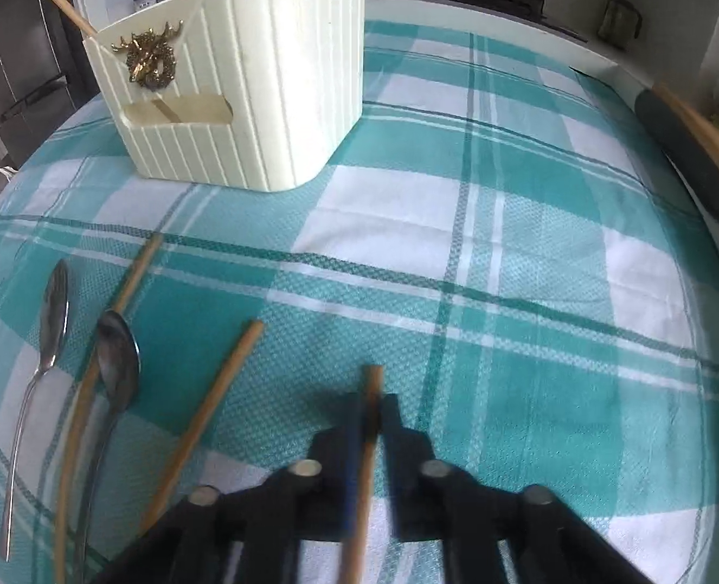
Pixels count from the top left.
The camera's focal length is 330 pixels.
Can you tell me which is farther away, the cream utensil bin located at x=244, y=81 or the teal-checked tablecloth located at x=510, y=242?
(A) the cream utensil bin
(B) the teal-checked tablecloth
B
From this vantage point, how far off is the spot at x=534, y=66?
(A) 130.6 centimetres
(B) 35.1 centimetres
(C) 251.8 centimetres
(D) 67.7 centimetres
B
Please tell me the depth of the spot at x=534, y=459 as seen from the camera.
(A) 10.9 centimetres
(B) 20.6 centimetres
A
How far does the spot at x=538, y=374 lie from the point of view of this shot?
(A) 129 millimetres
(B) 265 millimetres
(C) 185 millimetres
A
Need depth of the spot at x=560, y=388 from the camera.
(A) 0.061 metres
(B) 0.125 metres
B
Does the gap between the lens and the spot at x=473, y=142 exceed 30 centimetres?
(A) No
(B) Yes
A
